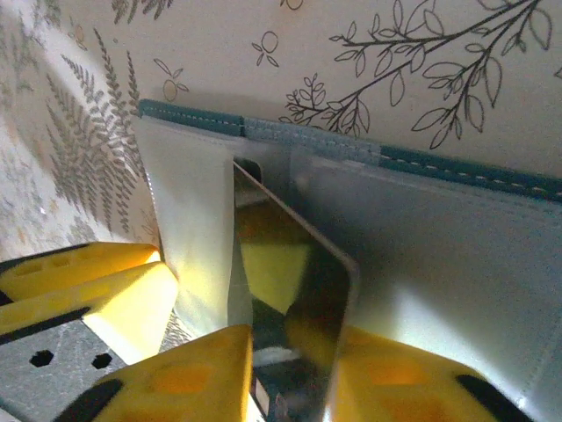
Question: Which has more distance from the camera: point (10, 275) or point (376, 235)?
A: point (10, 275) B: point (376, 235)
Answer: A

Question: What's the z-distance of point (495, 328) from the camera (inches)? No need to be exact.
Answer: 3 in.

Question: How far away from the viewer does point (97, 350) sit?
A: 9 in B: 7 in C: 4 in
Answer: C

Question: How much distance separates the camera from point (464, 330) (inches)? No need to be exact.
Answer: 3 in.

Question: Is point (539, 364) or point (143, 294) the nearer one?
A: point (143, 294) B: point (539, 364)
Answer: B

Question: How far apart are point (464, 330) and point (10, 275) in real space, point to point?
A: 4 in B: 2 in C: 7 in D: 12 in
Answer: C

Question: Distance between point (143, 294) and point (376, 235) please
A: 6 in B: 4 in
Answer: B

